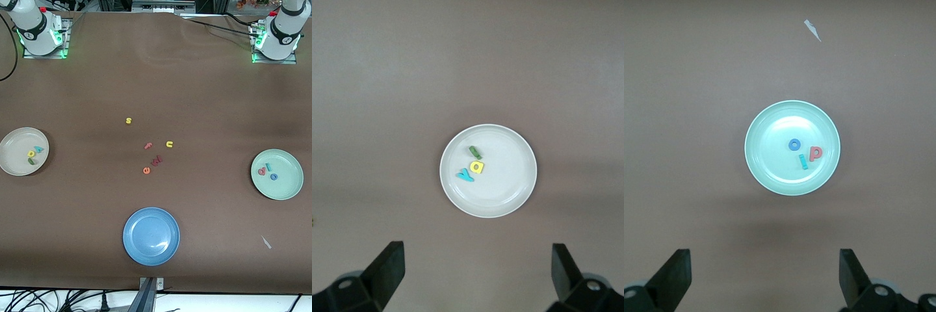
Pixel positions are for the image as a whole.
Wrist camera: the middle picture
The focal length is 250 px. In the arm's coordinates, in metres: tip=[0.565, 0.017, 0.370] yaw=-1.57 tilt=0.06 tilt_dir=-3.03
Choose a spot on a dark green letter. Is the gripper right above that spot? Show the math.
Dark green letter: at (474, 153)
Spot straight below the gripper: (488, 155)
Offset right in the image: about -0.029 m
Offset up in the image: about 0.006 m
Image right, in the arm's axes = (cos(yaw), sin(yaw)) = (cos(-1.57), sin(-1.57)) = (0.001, -1.000)
Image up, in the arm's axes = (-sin(yaw), cos(yaw)) = (1.000, 0.001)
Move = offset right * image right + offset up * image up = -0.029 * (0.001, -1.000) + 0.006 * (1.000, 0.001) = (0.006, 0.029) m
Goal = tip + move = (0.565, 0.017) + (0.006, 0.029) = (0.571, 0.046) m
Length of the move = sqrt(0.006^2 + 0.029^2) = 0.030 m
Lined up (within 0.02 m)? 0.030 >= 0.02, so no
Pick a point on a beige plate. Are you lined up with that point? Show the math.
Beige plate: at (511, 188)
Spot straight below the gripper: (488, 155)
Offset right in the image: about 0.048 m
Offset up in the image: about -0.074 m
Image right, in the arm's axes = (cos(yaw), sin(yaw)) = (cos(-1.57), sin(-1.57)) = (0.001, -1.000)
Image up, in the arm's axes = (-sin(yaw), cos(yaw)) = (1.000, 0.001)
Move = offset right * image right + offset up * image up = 0.048 * (0.001, -1.000) + (-0.074) * (1.000, 0.001) = (-0.074, -0.048) m
Goal = tip + move = (0.565, 0.017) + (-0.074, -0.048) = (0.491, -0.031) m
Length of the move = sqrt((-0.074)^2 + (-0.048)^2) = 0.088 m
Lined up (within 0.02 m)? 0.088 >= 0.02, so no
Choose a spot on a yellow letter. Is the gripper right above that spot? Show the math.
Yellow letter: at (477, 167)
Spot straight below the gripper: (488, 155)
Offset right in the image: about -0.024 m
Offset up in the image: about -0.026 m
Image right, in the arm's axes = (cos(yaw), sin(yaw)) = (cos(-1.57), sin(-1.57)) = (0.001, -1.000)
Image up, in the arm's axes = (-sin(yaw), cos(yaw)) = (1.000, 0.001)
Move = offset right * image right + offset up * image up = -0.024 * (0.001, -1.000) + (-0.026) * (1.000, 0.001) = (-0.026, 0.024) m
Goal = tip + move = (0.565, 0.017) + (-0.026, 0.024) = (0.539, 0.041) m
Length of the move = sqrt((-0.026)^2 + 0.024^2) = 0.035 m
Lined up (within 0.02 m)? 0.035 >= 0.02, so no
